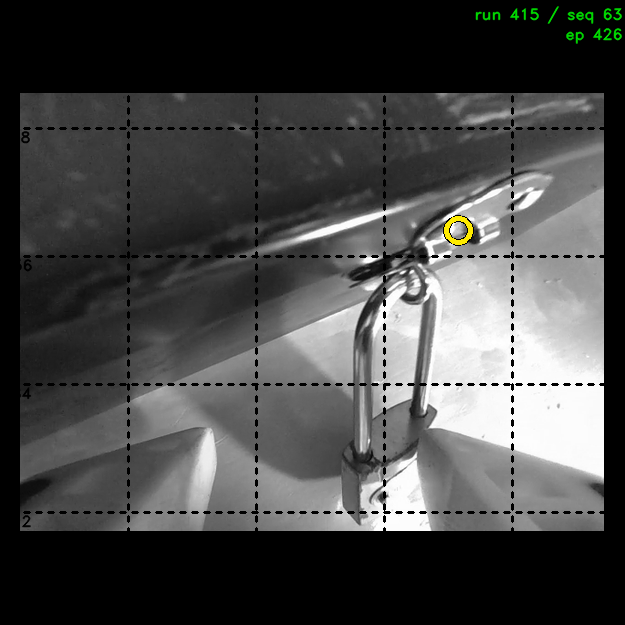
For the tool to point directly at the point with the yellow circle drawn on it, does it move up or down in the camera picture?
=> up
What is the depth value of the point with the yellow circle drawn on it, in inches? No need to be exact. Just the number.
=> 2
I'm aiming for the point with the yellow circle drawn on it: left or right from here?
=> right
